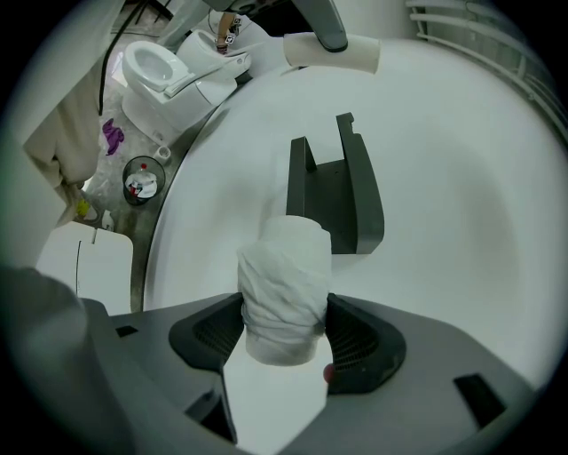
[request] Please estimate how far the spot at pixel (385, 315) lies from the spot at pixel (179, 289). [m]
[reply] about 0.520m
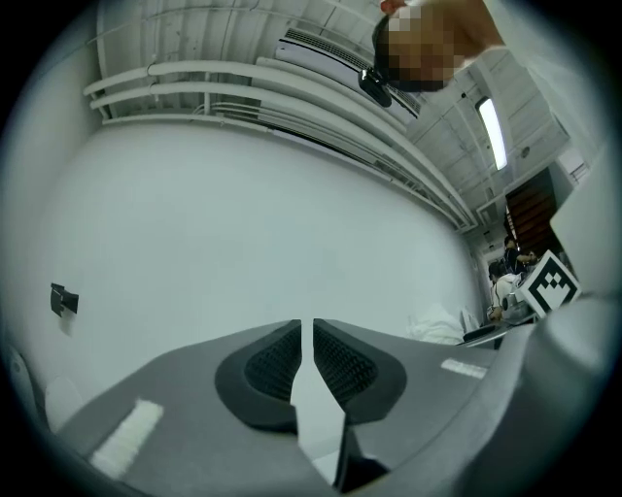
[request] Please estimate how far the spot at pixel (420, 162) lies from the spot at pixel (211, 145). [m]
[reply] about 1.968m
